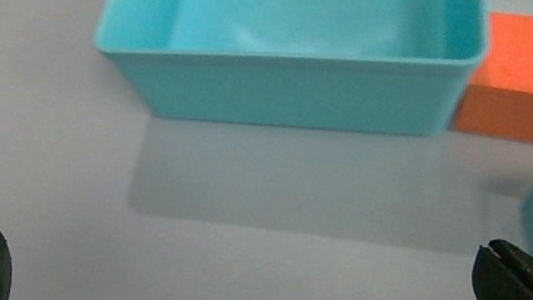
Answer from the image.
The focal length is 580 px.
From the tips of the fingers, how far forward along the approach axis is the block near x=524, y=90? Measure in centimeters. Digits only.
23.1
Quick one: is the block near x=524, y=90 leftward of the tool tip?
No
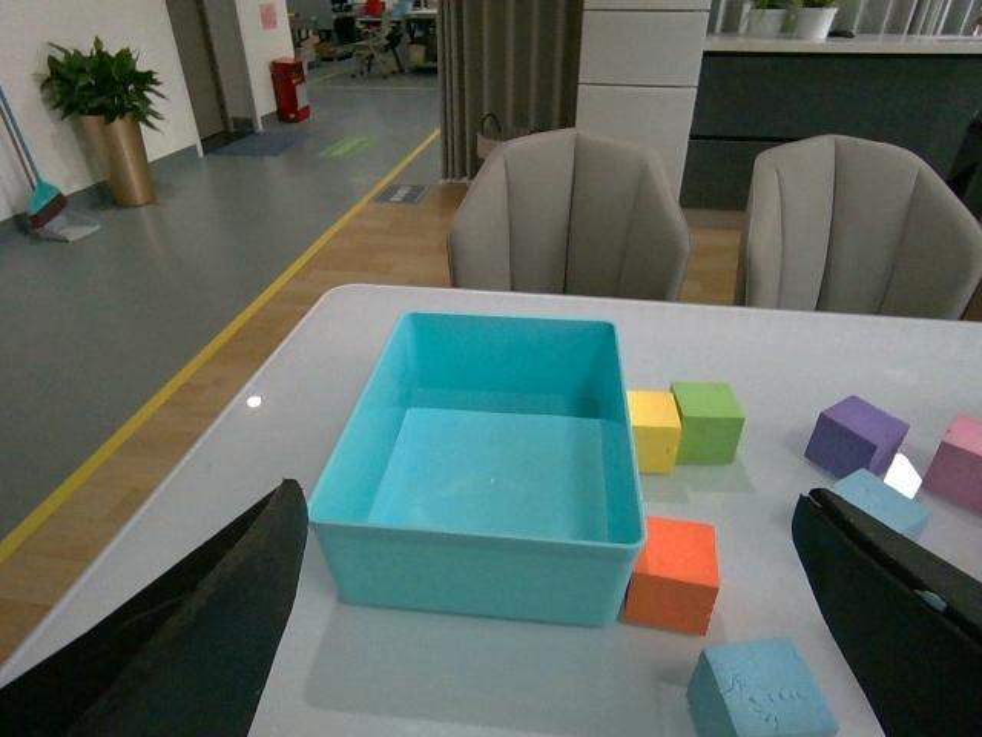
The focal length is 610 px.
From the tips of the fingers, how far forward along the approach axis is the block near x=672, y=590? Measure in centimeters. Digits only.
22.5
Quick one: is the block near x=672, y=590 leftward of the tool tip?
No
